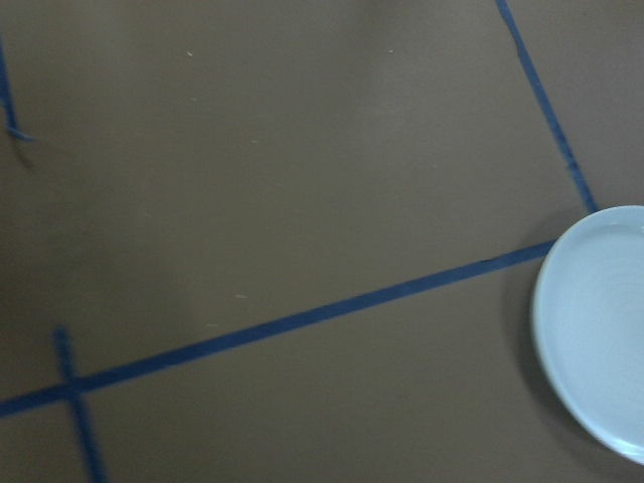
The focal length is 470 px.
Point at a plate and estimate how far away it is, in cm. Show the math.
Pixel: (589, 291)
Endpoints: (588, 216), (588, 431)
Apparent size = 431 − 216 = 215 px
True size ≈ 15.2 cm
Depth = focal length × true size ÷ apparent size = 470 × 15.2 ÷ 215 = 33.2 cm
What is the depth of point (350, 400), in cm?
31.1
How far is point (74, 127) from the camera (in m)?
0.323
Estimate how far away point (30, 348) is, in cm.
29.1
